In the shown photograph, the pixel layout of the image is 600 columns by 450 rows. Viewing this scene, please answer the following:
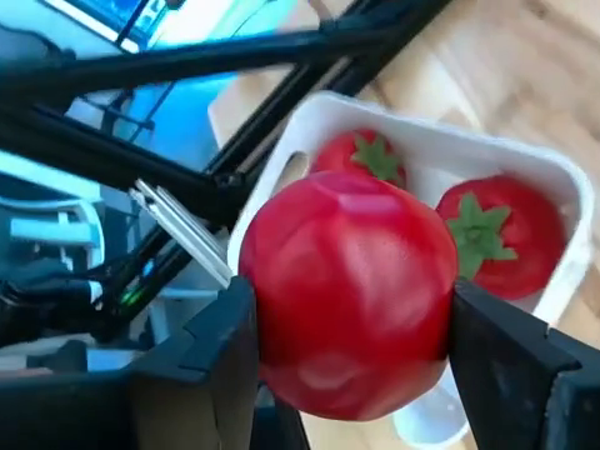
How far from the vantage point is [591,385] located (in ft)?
0.18

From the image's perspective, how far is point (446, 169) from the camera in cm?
26.8

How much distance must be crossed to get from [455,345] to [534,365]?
0.03 metres

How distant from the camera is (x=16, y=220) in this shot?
4.644 ft

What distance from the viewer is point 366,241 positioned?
90mm

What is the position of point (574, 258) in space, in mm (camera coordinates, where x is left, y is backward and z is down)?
(-106, -149, 13)

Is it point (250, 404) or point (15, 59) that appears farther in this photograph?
point (15, 59)

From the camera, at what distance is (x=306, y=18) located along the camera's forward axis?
0.44 m

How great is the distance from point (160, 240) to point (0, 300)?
180mm

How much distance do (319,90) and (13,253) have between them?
137.3cm

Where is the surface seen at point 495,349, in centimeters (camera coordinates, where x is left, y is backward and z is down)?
(-3.8, -7.5, 2.4)

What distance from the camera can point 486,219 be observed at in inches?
7.20

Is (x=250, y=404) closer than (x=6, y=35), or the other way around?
(x=250, y=404)

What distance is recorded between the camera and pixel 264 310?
93mm

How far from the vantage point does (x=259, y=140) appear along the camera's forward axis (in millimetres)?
416

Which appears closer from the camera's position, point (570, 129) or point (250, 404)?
point (250, 404)

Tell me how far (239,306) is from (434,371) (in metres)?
0.05

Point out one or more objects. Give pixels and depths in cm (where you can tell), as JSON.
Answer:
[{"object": "white basket", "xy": [544, 169]}, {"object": "round red tomato", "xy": [349, 294], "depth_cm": 8.8}]
